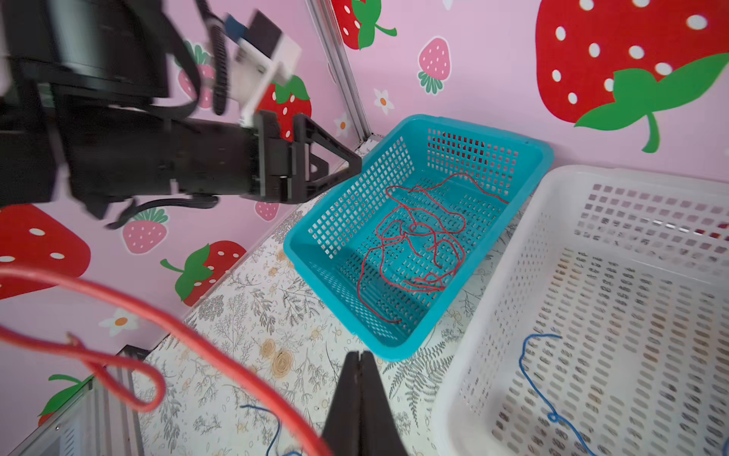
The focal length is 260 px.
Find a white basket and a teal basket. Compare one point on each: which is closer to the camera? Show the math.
White basket: at (611, 274), depth ≈ 32.6 cm
Teal basket: at (431, 148), depth ≈ 50.3 cm
Depths: 32.6 < 50.3
Answer: white basket
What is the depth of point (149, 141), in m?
0.171
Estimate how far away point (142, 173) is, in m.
0.172
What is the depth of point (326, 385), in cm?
36.7
